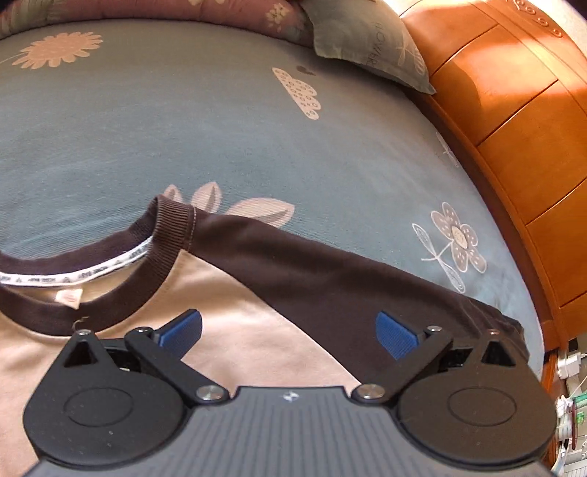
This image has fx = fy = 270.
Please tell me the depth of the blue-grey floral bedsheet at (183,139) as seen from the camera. Somewhere near 9.1 inches.
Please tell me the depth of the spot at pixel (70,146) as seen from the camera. Somewhere near 6.7 inches.
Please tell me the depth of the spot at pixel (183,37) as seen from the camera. Somewhere near 13.1 inches.
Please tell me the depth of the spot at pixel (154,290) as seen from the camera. Somewhere near 6.2 inches.
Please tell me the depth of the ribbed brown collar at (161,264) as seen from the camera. Somewhere near 6.4 inches.
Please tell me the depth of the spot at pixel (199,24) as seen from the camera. Somewhere near 15.1 inches.
